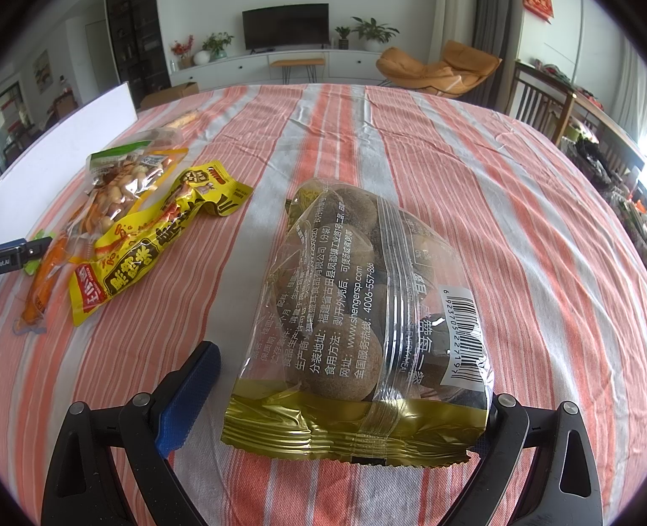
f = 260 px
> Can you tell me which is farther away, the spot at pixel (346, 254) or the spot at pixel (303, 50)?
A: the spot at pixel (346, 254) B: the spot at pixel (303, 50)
B
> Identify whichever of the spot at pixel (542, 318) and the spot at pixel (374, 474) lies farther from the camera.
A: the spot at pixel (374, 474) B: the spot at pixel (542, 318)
B
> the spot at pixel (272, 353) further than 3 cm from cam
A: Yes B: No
A
